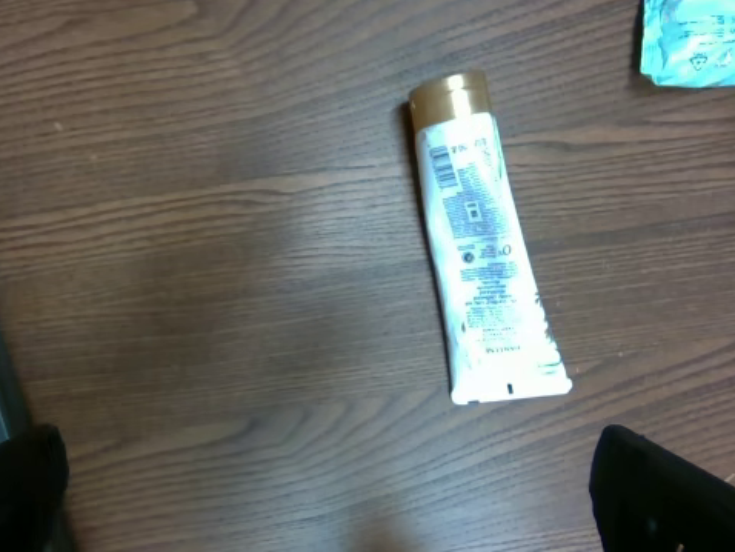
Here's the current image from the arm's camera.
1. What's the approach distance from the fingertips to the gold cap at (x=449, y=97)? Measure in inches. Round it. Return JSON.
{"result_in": 9}
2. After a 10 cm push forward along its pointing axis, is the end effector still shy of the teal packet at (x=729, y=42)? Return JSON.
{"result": true}
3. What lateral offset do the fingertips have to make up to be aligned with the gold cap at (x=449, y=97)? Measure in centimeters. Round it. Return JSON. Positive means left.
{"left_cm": -8}
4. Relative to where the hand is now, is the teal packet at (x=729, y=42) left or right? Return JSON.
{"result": "right"}
